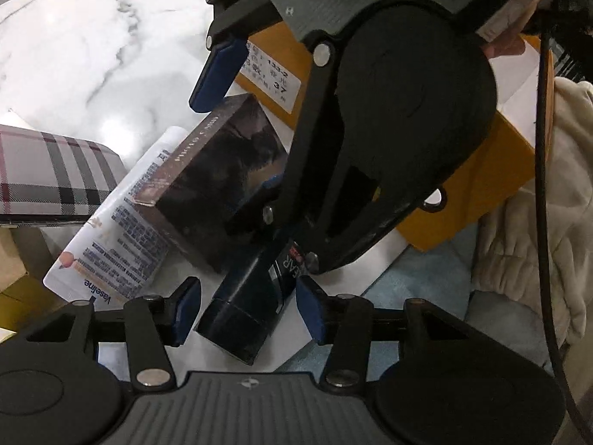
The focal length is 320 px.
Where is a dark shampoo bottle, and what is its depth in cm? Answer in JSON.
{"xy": [248, 307], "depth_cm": 13.6}
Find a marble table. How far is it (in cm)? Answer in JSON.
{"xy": [75, 48], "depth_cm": 25.9}
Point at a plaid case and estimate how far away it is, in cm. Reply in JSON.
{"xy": [36, 178], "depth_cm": 12.6}
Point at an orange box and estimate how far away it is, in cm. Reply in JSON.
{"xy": [485, 169], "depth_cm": 12.5}
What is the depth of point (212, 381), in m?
0.06
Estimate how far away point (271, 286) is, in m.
0.14
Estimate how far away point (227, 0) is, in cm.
13.0
